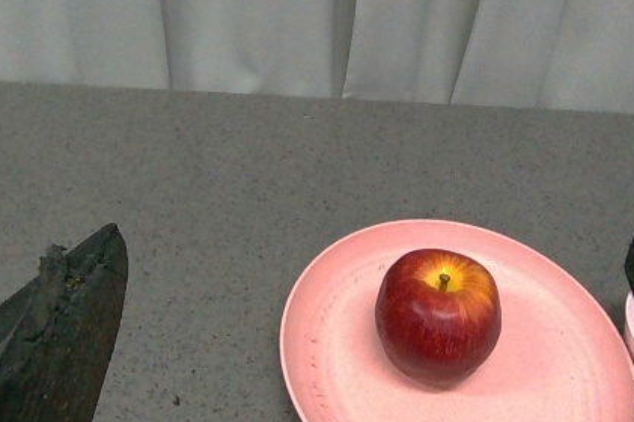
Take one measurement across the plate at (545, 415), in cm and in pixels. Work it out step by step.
Real size ≈ 22.6 cm
Edges: (280, 353), (627, 353)
Size in the image = 627 - 280 = 347 px
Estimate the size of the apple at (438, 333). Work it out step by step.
Real size ≈ 8.3 cm
Edges: (438, 249), (438, 385)
Size in the image = 385 - 249 = 136 px
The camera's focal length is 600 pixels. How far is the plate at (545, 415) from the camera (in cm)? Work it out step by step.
Distance from the camera = focal length × real size / size in the image = 600 × 22.6 / 347 = 39.1 cm
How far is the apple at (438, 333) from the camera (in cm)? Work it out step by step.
Distance from the camera = focal length × real size / size in the image = 600 × 8.3 / 136 = 36.6 cm
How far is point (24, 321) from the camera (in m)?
0.07
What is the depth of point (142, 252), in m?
0.48
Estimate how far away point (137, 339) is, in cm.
41.4
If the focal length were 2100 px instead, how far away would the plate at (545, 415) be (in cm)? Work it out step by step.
Distance from the camera = focal length × real size / size in the image = 2100 × 22.6 / 347 = 136.8 cm
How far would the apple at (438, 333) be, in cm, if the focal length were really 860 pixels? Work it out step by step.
Distance from the camera = focal length × real size / size in the image = 860 × 8.3 / 136 = 52.5 cm
